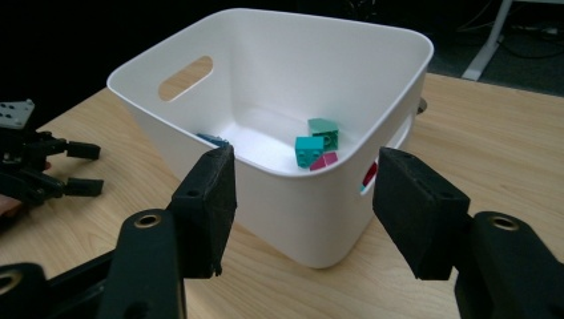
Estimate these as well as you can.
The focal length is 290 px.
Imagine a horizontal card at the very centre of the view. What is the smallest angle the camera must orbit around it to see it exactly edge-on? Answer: 46°
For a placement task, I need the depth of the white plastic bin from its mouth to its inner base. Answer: 5.6 inches
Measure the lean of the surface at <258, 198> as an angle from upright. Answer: 3°
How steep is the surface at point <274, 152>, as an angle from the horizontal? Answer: 2°
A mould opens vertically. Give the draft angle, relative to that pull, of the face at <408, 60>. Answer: 6°
